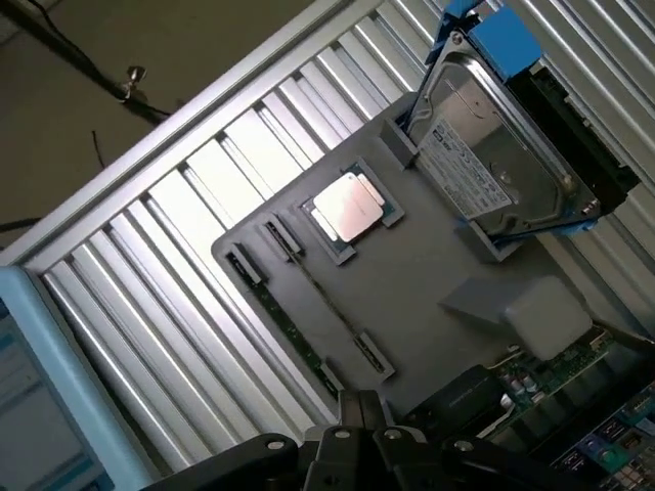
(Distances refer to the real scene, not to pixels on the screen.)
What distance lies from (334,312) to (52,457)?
0.227 meters

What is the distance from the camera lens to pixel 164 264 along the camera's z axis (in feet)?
1.065

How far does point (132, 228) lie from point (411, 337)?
0.783 ft

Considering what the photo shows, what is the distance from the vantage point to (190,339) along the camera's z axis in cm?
32.1

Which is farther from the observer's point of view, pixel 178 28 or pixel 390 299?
pixel 178 28

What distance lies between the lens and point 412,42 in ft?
1.069

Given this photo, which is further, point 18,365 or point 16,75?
point 16,75

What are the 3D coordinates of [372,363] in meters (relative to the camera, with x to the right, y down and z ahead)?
(0.032, 0.081, 0.287)

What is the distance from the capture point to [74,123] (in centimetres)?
113.2

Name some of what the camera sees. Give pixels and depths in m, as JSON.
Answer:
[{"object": "hard drive", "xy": [500, 153], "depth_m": 0.193}, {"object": "processor", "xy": [348, 206], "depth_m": 0.300}, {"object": "grey tray", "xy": [409, 297], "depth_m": 0.309}, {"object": "ram", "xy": [291, 324], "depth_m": 0.306}]

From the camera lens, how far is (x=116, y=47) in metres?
1.162

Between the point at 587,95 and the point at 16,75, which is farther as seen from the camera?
the point at 16,75

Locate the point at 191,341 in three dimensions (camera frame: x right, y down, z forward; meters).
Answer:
(-0.108, 0.073, 0.321)

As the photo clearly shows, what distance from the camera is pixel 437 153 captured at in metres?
0.256

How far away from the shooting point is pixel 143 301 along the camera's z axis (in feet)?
1.057

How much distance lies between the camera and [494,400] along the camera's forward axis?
23.4 centimetres

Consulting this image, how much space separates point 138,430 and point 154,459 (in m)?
0.026

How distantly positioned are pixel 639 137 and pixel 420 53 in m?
0.188
